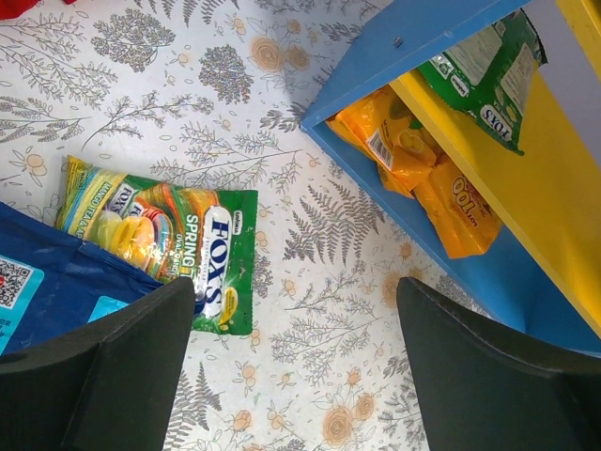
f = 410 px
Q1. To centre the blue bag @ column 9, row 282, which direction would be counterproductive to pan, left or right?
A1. Right.

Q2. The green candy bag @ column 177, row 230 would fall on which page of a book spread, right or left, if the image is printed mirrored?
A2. Right.

